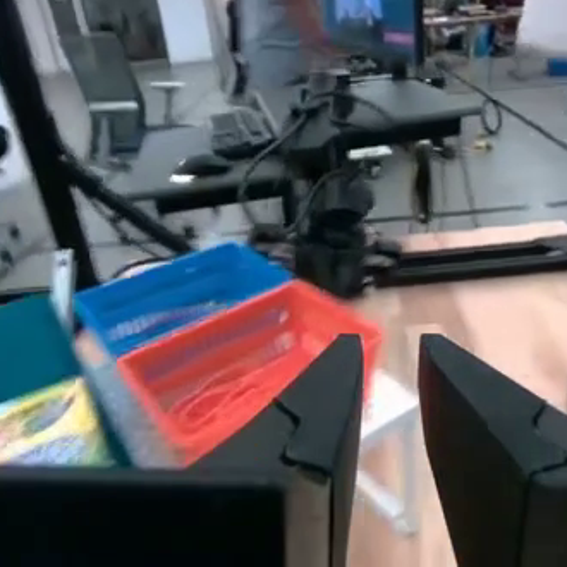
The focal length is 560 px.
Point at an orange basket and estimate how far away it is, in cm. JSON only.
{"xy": [212, 371], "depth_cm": 42.1}
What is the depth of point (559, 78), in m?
6.04
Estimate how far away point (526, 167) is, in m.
3.82
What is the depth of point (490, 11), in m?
4.74
